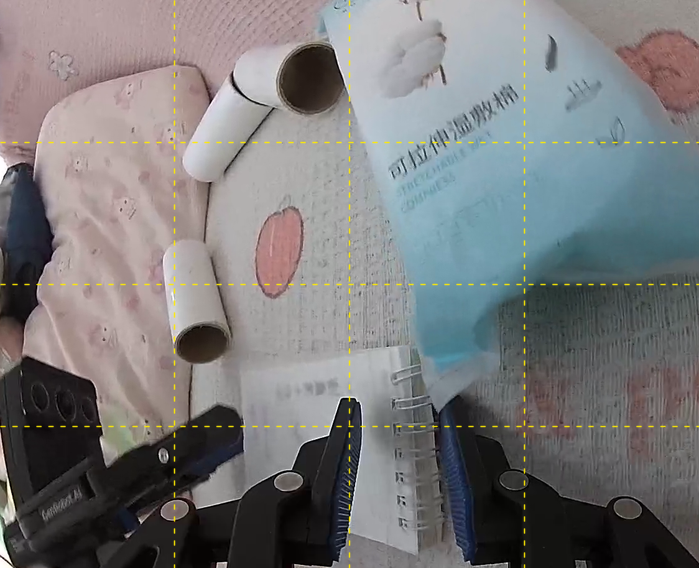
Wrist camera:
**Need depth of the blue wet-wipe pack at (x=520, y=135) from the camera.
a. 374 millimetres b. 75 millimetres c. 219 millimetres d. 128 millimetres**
b

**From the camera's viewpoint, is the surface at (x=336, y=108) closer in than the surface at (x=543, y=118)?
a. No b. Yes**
a

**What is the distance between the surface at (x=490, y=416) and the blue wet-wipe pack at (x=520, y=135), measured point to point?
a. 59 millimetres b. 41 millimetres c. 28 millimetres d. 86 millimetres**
d

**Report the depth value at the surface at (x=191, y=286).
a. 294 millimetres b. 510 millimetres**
a

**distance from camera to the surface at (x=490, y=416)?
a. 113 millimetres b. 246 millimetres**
a

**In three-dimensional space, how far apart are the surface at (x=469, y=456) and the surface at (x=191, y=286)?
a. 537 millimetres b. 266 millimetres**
b

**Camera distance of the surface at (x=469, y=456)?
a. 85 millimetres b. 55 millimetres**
a

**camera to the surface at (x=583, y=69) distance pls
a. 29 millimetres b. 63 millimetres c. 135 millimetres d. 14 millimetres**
b

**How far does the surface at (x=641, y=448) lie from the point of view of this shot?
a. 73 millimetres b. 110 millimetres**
a

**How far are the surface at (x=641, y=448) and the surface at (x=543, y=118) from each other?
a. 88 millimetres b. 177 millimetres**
a

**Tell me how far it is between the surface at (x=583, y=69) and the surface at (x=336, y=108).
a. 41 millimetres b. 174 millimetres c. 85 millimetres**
b

